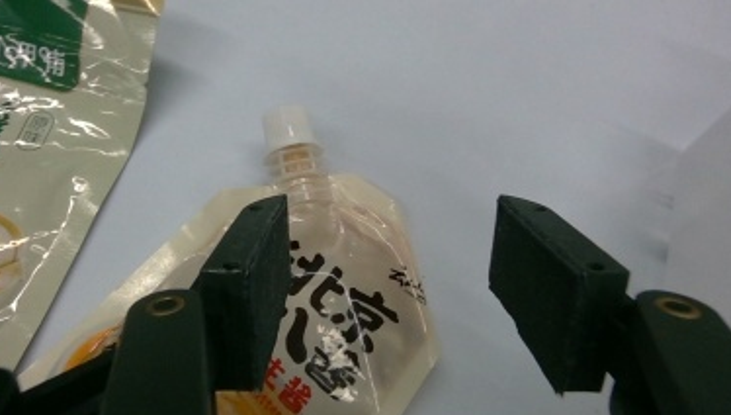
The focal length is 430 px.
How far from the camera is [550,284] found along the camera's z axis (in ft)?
0.251

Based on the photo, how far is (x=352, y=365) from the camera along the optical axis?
0.131 m

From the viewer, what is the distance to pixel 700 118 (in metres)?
0.213

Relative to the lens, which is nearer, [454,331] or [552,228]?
[552,228]

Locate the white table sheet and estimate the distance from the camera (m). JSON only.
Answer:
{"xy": [489, 73], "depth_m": 0.209}

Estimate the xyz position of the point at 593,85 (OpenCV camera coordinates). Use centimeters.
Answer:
(11.5, -6.2, 21.5)

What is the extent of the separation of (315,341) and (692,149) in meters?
0.180

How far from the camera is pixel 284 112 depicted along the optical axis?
17.3cm

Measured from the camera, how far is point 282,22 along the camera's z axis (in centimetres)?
20.9

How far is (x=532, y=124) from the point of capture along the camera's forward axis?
19.7cm

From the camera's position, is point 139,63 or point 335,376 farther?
point 139,63

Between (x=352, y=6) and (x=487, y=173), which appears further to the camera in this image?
(x=352, y=6)

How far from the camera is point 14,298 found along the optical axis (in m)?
0.129

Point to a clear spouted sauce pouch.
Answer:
(346, 288)

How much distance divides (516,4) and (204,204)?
0.661ft

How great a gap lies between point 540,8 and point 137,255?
0.783 ft

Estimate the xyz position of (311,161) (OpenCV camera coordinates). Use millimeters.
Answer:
(-20, -17, 160)

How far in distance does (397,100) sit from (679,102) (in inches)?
5.76

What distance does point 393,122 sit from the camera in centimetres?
18.7
